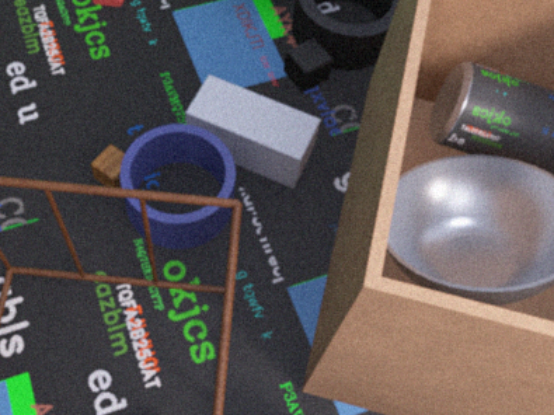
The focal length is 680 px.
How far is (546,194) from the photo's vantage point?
0.498 meters

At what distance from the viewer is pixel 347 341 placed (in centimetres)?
39.2

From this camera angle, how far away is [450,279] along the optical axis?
49.0 centimetres

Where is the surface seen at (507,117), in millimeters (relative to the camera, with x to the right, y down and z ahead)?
(168, -66, 515)

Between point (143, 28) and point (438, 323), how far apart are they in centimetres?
44.9

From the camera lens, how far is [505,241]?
1.675 ft

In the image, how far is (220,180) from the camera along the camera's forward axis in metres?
0.580

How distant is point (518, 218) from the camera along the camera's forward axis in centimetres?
51.3

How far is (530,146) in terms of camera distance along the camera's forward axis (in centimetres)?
52.3

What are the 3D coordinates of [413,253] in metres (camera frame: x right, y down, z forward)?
(0.098, 0.033, 0.505)

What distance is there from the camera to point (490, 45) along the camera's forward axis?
57.3cm

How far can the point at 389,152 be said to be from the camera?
1.174 feet

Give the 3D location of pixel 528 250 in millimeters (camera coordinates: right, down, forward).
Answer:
(177, 30, 499)
